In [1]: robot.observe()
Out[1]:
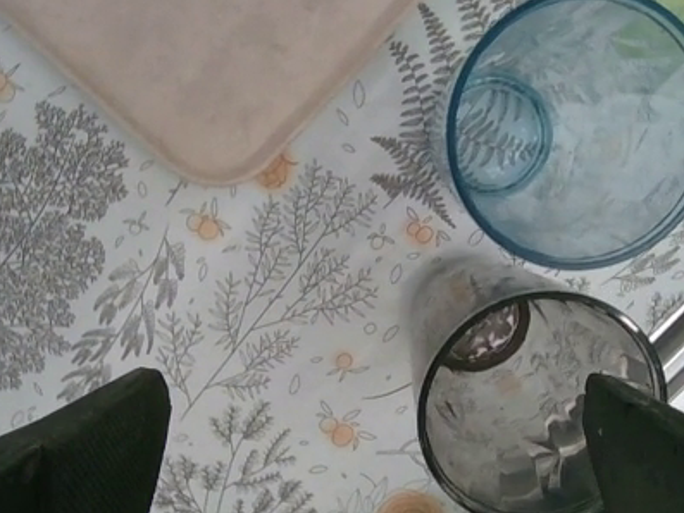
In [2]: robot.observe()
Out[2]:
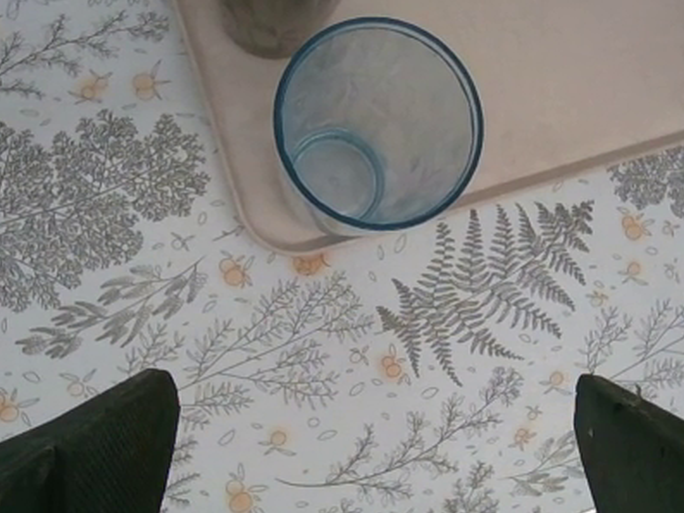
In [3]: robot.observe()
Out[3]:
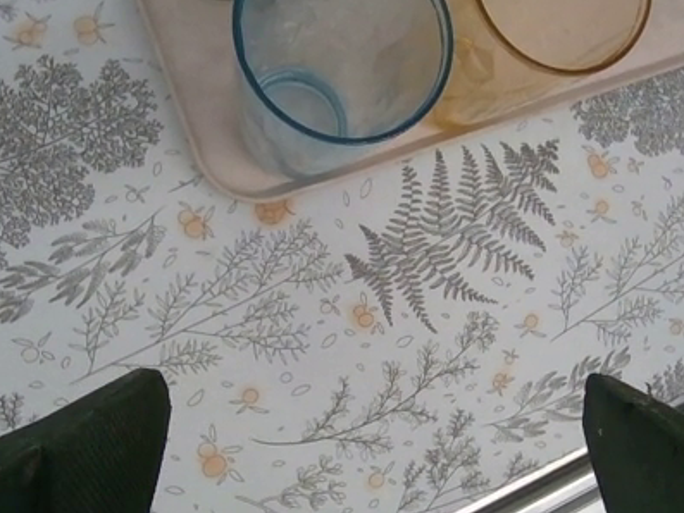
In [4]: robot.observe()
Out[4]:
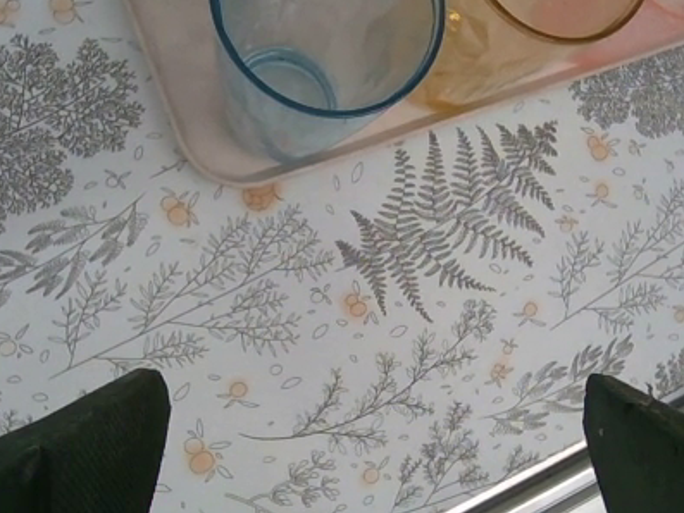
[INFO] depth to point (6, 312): 0.340 m.
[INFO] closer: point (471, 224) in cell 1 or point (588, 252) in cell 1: Point (588, 252) in cell 1.
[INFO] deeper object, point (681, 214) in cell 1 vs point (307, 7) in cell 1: Point (307, 7) in cell 1.
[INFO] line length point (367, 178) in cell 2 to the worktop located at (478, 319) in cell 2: 0.110 m.
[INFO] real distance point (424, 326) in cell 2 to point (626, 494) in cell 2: 0.296 m.
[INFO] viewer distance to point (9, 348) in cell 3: 0.352 m.
